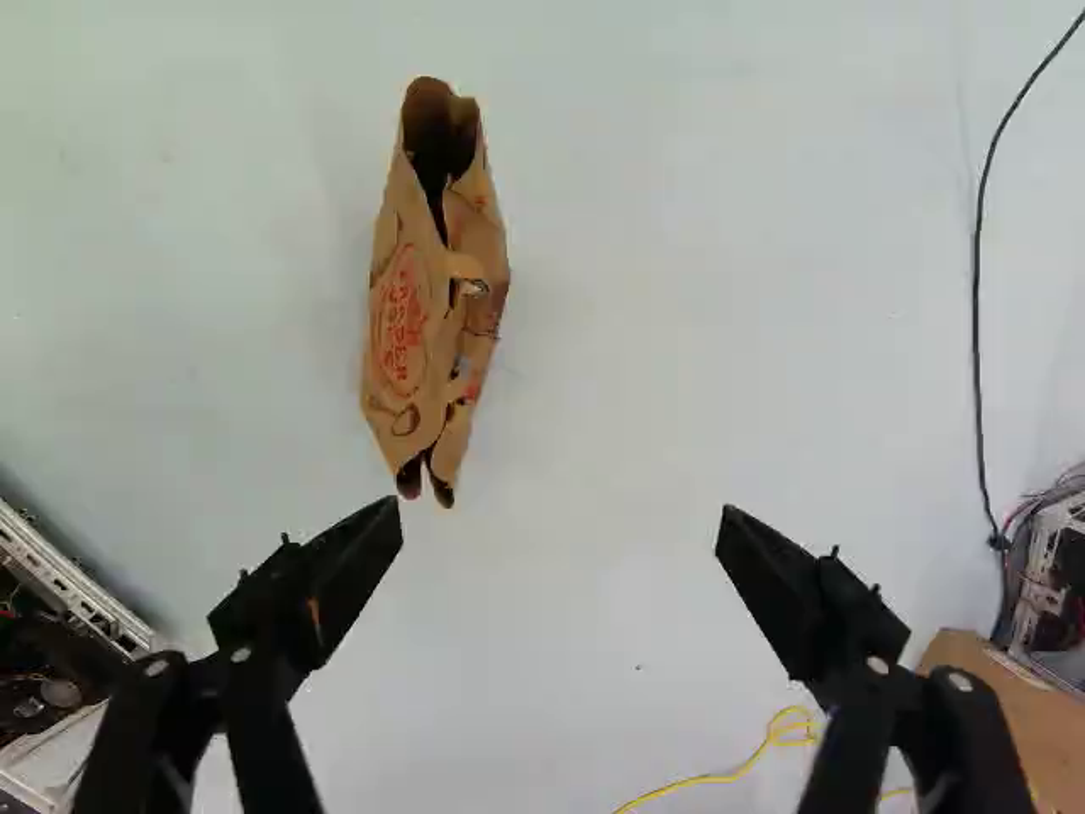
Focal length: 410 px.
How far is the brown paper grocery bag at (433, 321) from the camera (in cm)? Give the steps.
True size ~ 33.4 cm
Edges: (412, 497), (460, 97)
Size in the image = sqrt((460 - 412)**2 + (497 - 97)**2) = 403 px
Distance = focal length * true size / size in the image = 410 * 33.4 / 403 = 34.0 cm
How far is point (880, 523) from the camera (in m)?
1.042
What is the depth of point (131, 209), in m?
0.543
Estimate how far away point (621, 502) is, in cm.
84.9
